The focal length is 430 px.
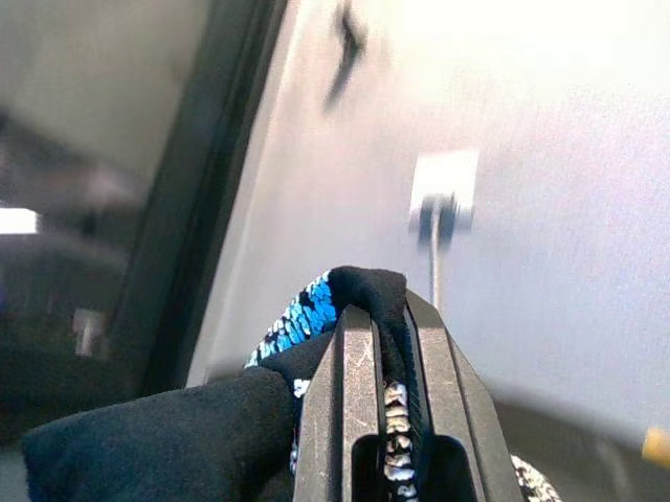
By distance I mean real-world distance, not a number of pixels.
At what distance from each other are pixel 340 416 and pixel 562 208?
16.06 inches

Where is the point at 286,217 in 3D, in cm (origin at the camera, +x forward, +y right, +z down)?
(61.6, -7.1, -4.2)

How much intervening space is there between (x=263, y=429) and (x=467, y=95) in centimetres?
50.9

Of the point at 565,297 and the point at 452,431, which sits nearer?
the point at 452,431

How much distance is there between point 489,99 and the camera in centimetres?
49.3

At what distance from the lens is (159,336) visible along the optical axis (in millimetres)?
580

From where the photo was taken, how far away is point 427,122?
20.89 inches

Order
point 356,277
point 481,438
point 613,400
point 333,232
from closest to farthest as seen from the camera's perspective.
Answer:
point 481,438, point 356,277, point 613,400, point 333,232

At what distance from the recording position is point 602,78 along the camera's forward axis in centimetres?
42.8

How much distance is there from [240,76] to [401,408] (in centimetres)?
74.5

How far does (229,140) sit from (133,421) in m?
0.65

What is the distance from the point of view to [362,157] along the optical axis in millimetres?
574

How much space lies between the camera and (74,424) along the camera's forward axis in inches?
3.55

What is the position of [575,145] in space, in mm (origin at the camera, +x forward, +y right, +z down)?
(422, 240, -100)

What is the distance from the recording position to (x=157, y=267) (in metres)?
0.60

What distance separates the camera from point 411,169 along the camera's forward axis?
0.52 m

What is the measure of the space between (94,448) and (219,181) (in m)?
0.62

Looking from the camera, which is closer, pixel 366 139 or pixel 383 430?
pixel 383 430

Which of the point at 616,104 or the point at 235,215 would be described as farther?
the point at 235,215

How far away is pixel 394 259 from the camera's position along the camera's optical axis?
0.49 m

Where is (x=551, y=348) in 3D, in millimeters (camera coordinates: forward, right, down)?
(372, 190, 91)

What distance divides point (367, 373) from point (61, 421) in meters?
0.07

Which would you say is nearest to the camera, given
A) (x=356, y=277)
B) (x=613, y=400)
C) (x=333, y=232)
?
(x=356, y=277)
